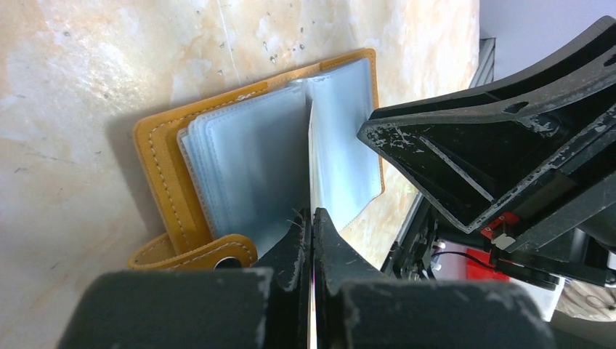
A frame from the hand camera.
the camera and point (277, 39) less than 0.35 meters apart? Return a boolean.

true

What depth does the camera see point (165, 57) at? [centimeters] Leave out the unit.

10

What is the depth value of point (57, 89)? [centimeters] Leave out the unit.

8

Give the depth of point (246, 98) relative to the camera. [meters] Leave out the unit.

0.13

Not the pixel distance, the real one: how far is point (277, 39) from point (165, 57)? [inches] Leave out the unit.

2

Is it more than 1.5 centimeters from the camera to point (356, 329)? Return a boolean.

true

